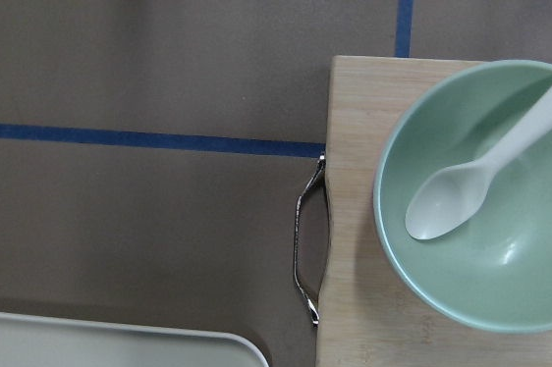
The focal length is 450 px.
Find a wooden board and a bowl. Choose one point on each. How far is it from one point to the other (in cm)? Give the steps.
Wooden board: at (394, 360), depth ≈ 30.3 cm
Bowl: at (524, 267), depth ≈ 26.6 cm
Offset in the image plane ≈ 9.4 cm
Depth offset = 30.3 - 26.6 = 3.7 cm
Total distance = √(offset in the image plane² + depth offset²) = √(9.4² + 3.7²) = 10.1 cm
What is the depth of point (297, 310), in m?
0.319
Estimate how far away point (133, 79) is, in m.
0.312
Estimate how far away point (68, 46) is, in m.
0.311
